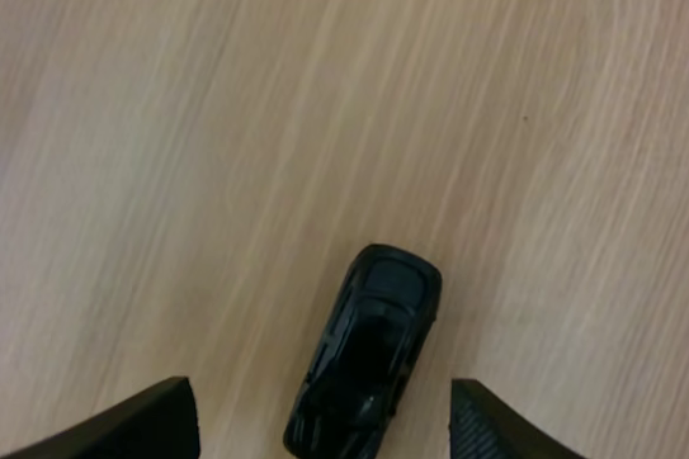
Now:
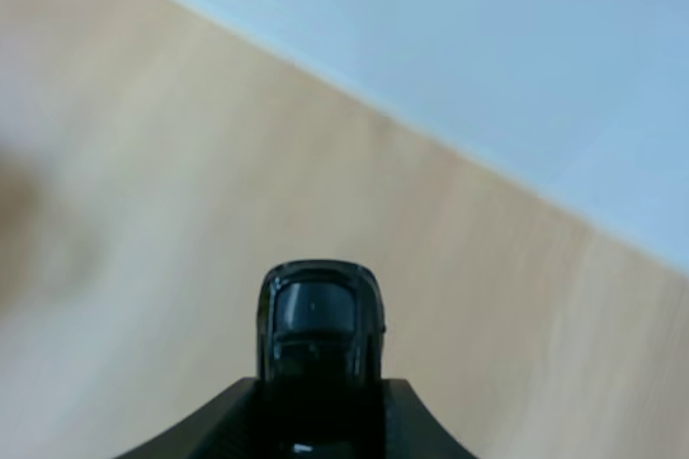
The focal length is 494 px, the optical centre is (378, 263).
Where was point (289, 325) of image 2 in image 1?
moved
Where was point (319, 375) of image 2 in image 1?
moved
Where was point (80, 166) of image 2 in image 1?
out of view
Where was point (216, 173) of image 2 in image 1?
out of view
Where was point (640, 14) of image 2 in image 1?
out of view
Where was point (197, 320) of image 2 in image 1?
[53, 54]
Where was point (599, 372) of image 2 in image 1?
[688, 15]
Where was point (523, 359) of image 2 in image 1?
[566, 18]
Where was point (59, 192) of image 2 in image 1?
out of view
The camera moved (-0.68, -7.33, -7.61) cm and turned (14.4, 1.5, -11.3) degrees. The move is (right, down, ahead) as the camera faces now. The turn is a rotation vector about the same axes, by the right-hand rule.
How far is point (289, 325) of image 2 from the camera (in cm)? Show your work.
In image 1: it moved, so can't triangulate
Depth: about 10.8 cm
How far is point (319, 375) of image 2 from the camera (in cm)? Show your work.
In image 1: it moved, so can't triangulate
Depth: about 10.7 cm
